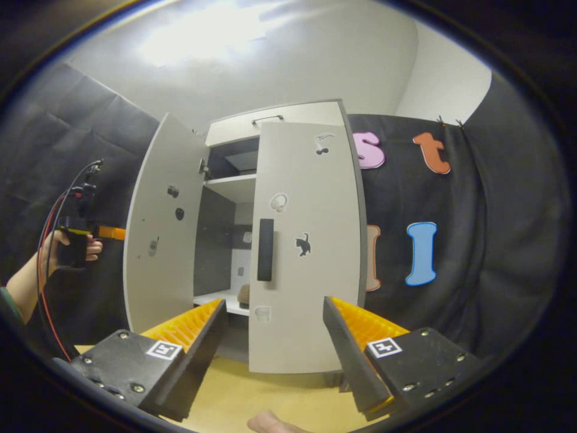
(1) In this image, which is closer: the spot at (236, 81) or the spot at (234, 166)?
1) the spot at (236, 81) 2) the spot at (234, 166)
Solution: 2
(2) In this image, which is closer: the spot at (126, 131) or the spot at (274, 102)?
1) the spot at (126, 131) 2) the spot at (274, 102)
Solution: 1
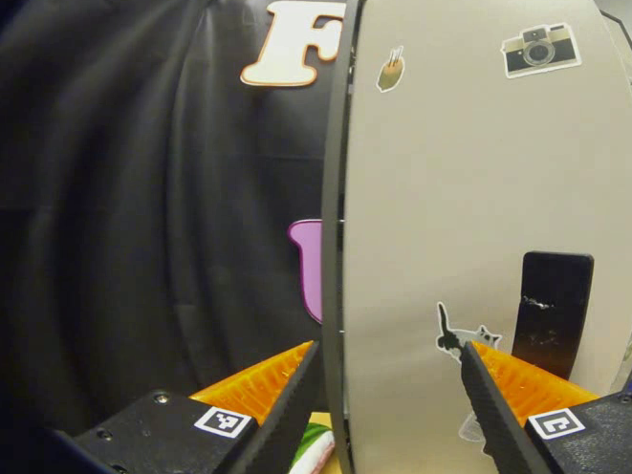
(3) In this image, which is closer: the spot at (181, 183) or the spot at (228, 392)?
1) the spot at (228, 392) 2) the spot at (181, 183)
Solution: 1
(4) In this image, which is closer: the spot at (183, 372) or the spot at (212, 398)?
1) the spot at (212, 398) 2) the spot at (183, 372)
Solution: 1
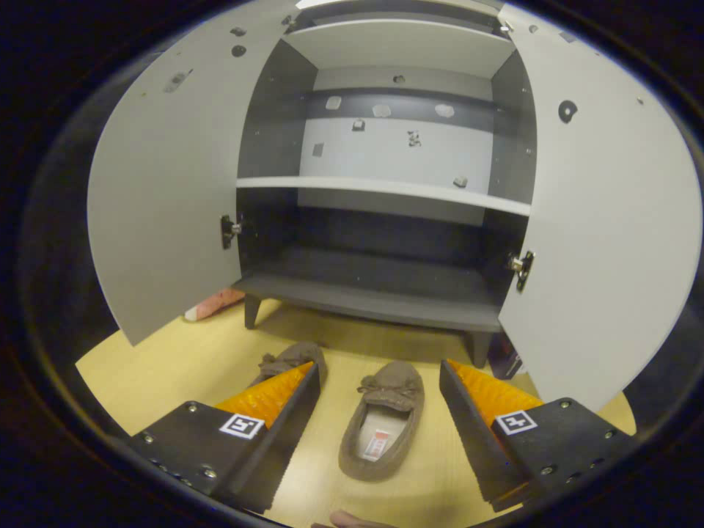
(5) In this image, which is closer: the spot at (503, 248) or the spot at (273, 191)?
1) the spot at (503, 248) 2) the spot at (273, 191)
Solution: 1
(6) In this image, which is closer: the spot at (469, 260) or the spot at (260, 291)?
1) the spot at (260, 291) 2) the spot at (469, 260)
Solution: 1
